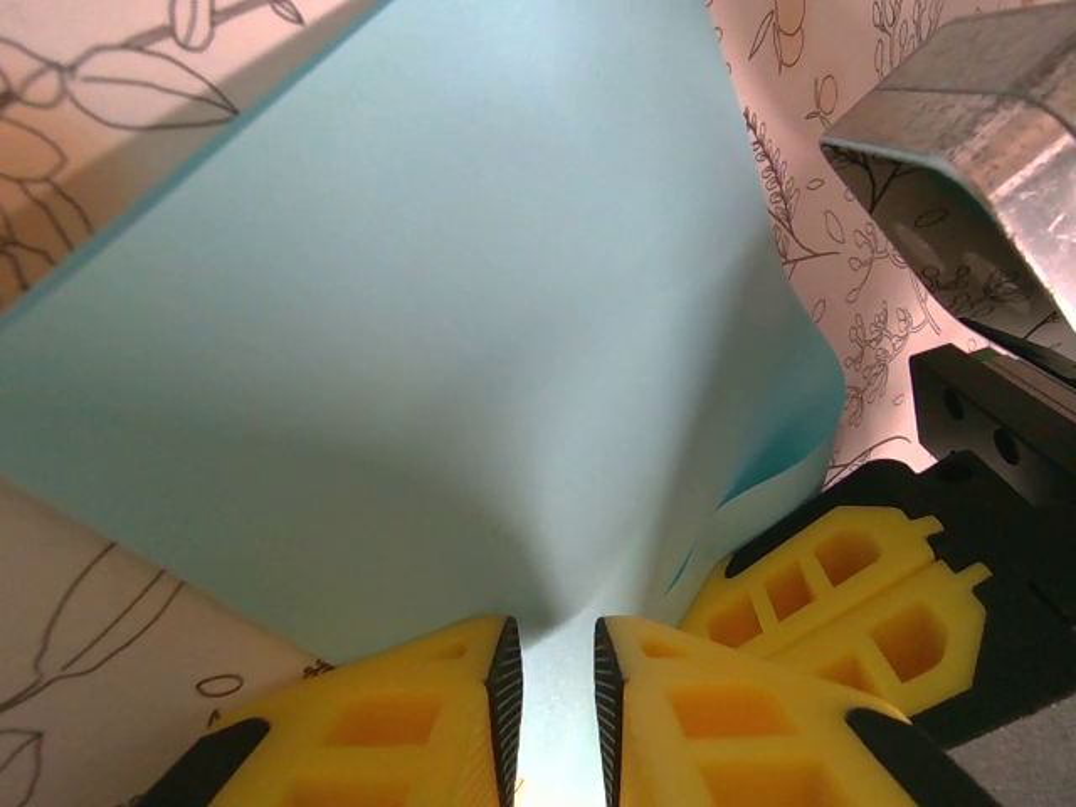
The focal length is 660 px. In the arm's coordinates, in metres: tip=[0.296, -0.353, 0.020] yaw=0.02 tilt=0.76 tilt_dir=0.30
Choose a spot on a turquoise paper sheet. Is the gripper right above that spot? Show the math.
Turquoise paper sheet: pixel (421, 337)
Spot straight below the gripper: (530, 627)
Error right in the image ≈ -0.016 m
Error up in the image ≈ 0.046 m
Image right, in the arm's axes = (cos(yaw), sin(yaw)) = (cos(0.02), sin(0.02)) = (1.000, 0.020)
Image up, in the arm's axes = (-sin(yaw), cos(yaw)) = (-0.020, 1.000)
Move = error right * image right + error up * image up = -0.016 * (1.000, 0.020) + 0.046 * (-0.020, 1.000) = (-0.017, 0.046) m
Target = tip + move = (0.296, -0.353) + (-0.017, 0.046) = (0.279, -0.307) m
Distance to move = sqrt((-0.017)^2 + 0.046^2) = 0.049 m
Lined up (within 0.02 m)? 0.049 >= 0.02, so no
